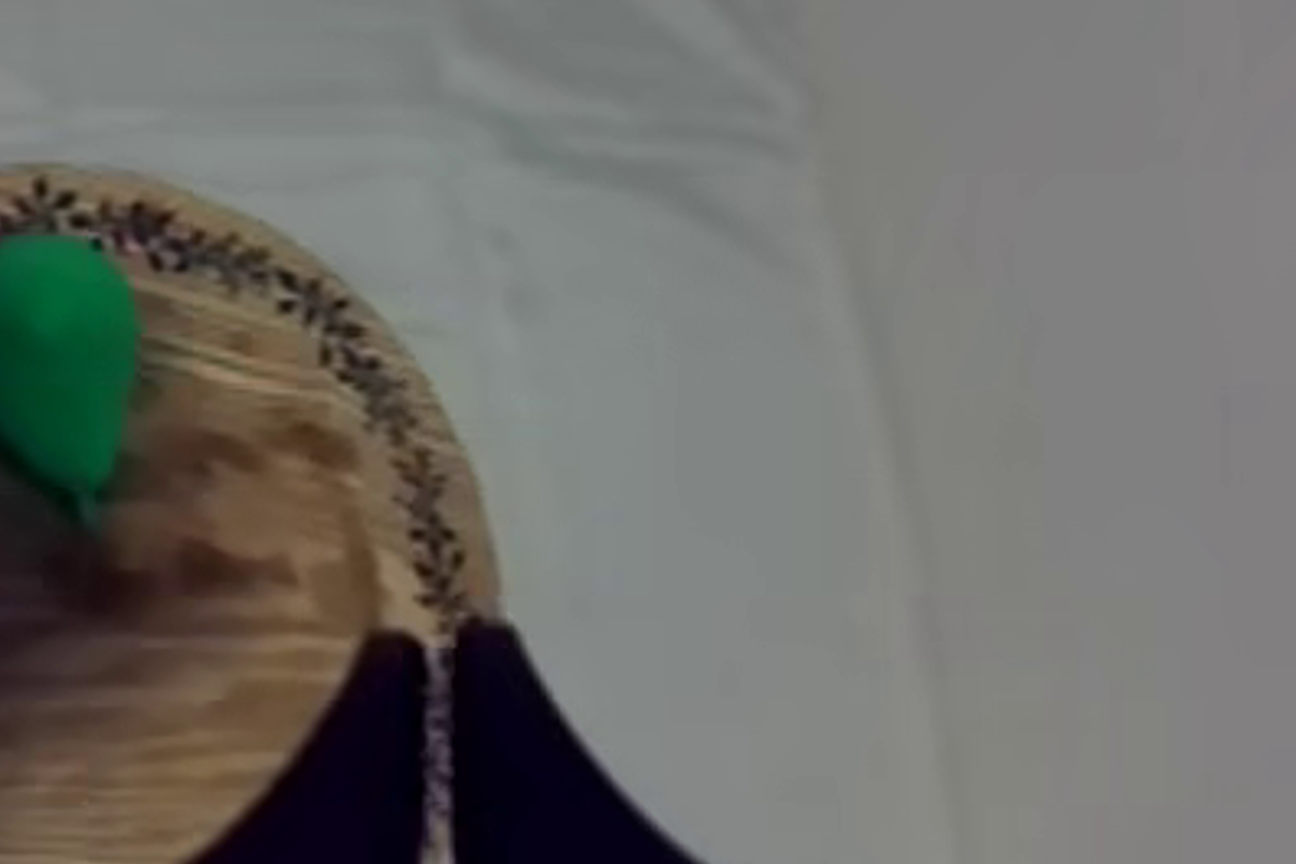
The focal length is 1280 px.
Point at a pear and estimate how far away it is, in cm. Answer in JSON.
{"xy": [47, 355], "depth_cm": 36.5}
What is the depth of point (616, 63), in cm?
56.6
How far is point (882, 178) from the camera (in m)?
0.60
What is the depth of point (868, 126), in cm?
61.0
